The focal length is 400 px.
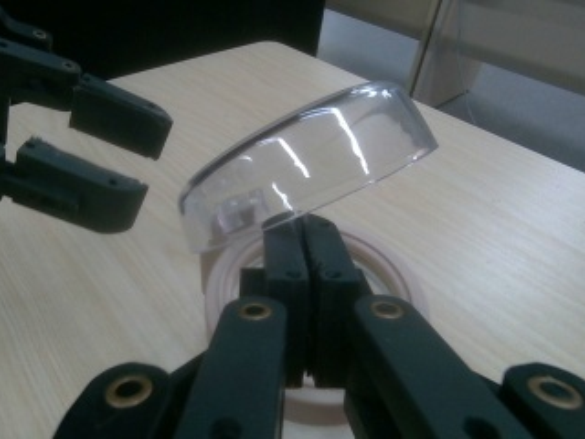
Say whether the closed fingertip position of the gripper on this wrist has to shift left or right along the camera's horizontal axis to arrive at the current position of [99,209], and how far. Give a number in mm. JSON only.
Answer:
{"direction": "left", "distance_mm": 64}

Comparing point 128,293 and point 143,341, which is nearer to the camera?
point 143,341

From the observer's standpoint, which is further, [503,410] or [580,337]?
[580,337]

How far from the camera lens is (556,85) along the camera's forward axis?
1402 millimetres

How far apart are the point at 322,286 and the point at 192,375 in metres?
0.029

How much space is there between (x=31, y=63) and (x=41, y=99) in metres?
0.016

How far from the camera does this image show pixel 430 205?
0.334 meters

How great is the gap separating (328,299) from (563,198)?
365 millimetres

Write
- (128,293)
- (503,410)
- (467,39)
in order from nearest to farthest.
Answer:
(503,410)
(128,293)
(467,39)

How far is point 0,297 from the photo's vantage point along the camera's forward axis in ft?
0.739

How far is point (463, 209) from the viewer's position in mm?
336

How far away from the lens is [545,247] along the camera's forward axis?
0.311 m

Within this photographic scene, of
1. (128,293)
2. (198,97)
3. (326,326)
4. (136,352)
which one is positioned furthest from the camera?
(198,97)

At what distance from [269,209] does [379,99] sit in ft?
0.112

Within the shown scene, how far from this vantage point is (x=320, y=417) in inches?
4.33

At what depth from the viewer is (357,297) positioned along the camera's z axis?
0.256ft

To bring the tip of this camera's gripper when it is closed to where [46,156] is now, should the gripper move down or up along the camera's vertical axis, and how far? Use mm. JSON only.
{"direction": "up", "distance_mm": 26}

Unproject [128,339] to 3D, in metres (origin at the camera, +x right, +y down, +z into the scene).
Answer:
(-0.092, 0.067, 0.216)

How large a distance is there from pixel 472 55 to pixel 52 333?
1.670 metres

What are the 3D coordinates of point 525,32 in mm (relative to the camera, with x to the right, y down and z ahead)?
(765, -620, 1374)

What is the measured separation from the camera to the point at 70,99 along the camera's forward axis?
160mm

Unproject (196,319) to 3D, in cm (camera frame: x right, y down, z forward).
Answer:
(-5.7, 5.9, 23.2)

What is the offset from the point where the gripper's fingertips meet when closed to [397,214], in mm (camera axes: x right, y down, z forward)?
(83, -10, 210)

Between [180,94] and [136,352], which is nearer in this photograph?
[136,352]

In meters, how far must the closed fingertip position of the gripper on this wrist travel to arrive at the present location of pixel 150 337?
0.146

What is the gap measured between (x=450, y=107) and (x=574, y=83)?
600mm

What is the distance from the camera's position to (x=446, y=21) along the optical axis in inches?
59.77
